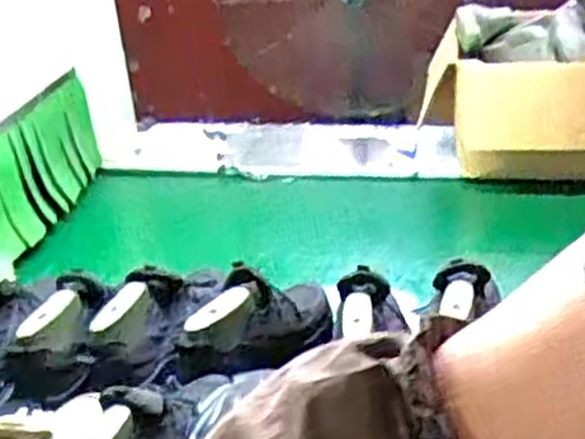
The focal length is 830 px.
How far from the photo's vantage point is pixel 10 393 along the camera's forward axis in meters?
1.096

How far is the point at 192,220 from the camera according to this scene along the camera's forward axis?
5.701 feet

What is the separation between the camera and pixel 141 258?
1742mm

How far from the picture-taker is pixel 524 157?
4.992 ft

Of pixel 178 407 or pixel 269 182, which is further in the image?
pixel 269 182

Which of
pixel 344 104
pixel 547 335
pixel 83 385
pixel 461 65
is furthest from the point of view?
pixel 344 104

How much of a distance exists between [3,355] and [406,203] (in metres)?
0.788

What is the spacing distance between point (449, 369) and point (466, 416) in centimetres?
2.2

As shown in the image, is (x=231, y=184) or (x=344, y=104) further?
(x=344, y=104)

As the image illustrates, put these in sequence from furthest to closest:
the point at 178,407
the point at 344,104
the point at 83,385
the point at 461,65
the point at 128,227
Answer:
the point at 344,104
the point at 128,227
the point at 461,65
the point at 83,385
the point at 178,407

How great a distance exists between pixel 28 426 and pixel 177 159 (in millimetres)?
1005

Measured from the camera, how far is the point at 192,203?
5.681 ft

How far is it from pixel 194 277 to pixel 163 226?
57.3cm

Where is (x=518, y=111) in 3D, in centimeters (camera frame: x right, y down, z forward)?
(39.5, -19.0, 143.9)

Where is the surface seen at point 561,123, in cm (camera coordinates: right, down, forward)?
(46.9, -16.7, 143.2)

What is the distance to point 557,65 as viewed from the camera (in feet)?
4.657

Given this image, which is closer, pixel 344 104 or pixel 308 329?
pixel 308 329

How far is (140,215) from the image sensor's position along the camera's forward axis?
1.724 meters

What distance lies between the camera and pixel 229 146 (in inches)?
71.68

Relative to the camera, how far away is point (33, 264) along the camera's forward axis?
152.1 cm

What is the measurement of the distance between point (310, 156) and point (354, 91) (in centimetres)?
43.3

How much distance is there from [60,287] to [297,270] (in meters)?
0.472

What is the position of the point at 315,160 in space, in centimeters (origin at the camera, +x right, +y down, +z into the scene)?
(4.8, -12.3, 173.1)
